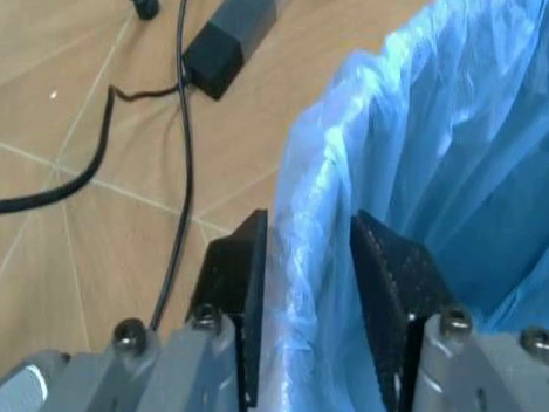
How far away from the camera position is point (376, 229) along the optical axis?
121 mm

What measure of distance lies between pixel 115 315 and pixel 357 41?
14.38 inches

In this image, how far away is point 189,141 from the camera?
448 mm

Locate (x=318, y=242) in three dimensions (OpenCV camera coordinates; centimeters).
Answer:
(1.4, 0.9, 11.9)

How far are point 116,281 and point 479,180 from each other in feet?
1.14

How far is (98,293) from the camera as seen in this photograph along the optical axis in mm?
397

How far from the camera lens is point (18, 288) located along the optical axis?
0.41m

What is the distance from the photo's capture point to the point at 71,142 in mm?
473

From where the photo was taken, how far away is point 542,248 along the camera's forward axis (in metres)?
0.23

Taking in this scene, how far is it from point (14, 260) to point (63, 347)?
0.352ft

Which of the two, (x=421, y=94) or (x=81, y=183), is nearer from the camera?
(x=421, y=94)

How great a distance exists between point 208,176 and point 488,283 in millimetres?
292

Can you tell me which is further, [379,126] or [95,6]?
[95,6]

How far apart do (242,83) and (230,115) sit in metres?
0.04

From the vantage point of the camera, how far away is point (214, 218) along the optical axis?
0.41 meters

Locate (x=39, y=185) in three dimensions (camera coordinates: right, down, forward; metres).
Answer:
(-0.279, -0.018, 0.456)

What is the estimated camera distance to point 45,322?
15.46 inches

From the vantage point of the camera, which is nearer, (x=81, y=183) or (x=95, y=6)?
(x=81, y=183)

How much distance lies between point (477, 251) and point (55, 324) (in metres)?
0.39

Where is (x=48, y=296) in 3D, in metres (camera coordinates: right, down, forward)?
(-0.240, 0.072, 0.402)

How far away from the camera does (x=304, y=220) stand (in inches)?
4.69

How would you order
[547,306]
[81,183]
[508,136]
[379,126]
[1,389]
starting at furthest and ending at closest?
[81,183]
[1,389]
[547,306]
[508,136]
[379,126]

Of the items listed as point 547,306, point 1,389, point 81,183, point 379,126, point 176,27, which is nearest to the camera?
point 379,126
